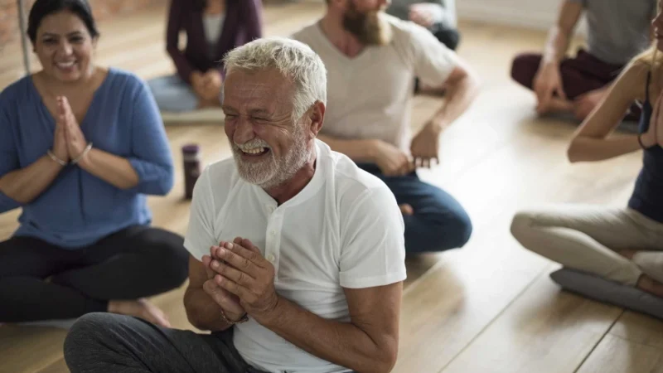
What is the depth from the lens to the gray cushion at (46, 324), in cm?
256.6
